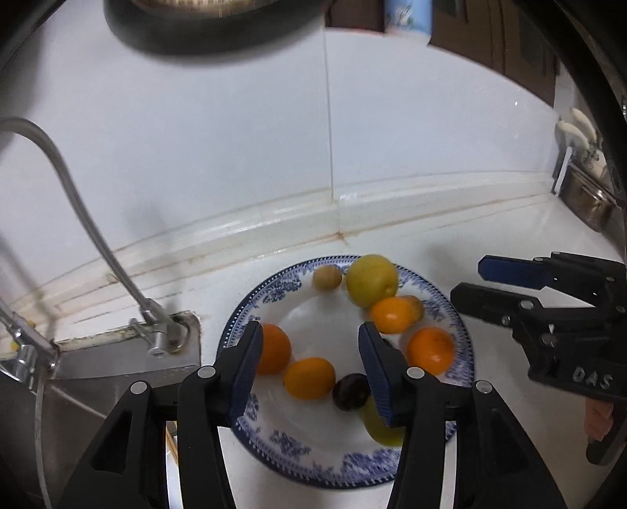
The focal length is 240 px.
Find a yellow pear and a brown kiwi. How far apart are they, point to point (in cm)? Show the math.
Yellow pear: at (371, 279), depth ≈ 19.2 cm
Brown kiwi: at (327, 277), depth ≈ 23.1 cm
Gap in the image plane ≈ 3.4 cm
Depth gap = 23.1 - 19.2 = 3.9 cm
Straight-line distance = √(gap in the image plane² + depth gap²) = √(3.4² + 3.9²) = 5.2 cm
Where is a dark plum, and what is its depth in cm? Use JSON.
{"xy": [350, 391], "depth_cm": 14.2}
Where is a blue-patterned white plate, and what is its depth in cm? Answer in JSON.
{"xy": [297, 450], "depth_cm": 12.8}
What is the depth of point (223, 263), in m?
0.27
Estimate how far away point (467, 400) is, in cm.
6.1
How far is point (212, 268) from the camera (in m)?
0.27
